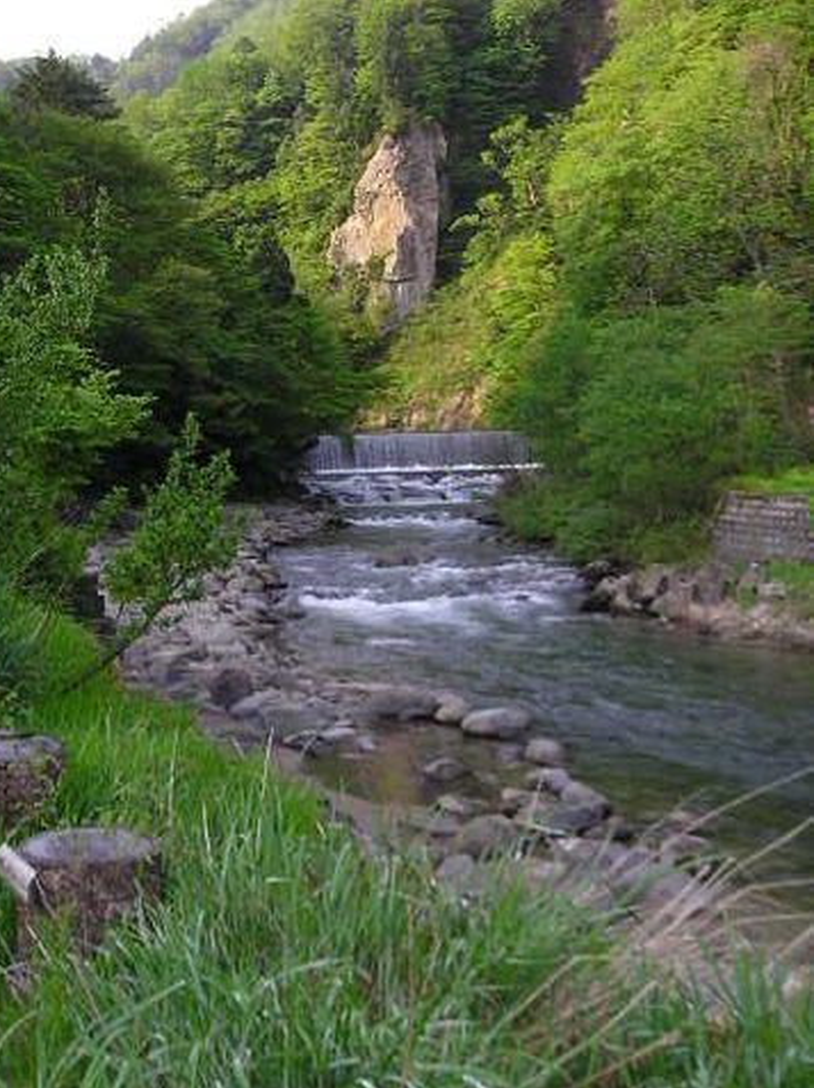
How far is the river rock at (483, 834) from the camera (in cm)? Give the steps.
Edge pixels: (454, 840), (519, 840)
True size ≈ 39.2 cm
Apparent size = 519 - 454 = 65 px
Focal length ≈ 1090 px
Distance from the camera = focal length · true size / apparent size = 1090 · 39.2 / 65 = 657.4 cm
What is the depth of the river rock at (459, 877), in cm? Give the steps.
Edge pixels: (435, 874), (482, 874)
True size ≈ 13.0 cm
Apparent size = 482 - 435 = 47 px
Distance from the camera = focal length · true size / apparent size = 1090 · 13.0 / 47 = 301.5 cm
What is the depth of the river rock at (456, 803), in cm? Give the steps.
Edge pixels: (438, 797), (475, 814)
True size ≈ 28.5 cm
Apparent size = √((475 - 438)² + (814 - 797)²) = 41 px
Distance from the camera = focal length · true size / apparent size = 1090 · 28.5 / 41 = 757.7 cm
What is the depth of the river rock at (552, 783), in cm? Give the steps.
Edge pixels: (528, 773), (569, 785)
True size ≈ 31.9 cm
Apparent size = √((569 - 528)² + (785 - 773)²) = 43 px
Distance from the camera = focal length · true size / apparent size = 1090 · 31.9 / 43 = 808.6 cm
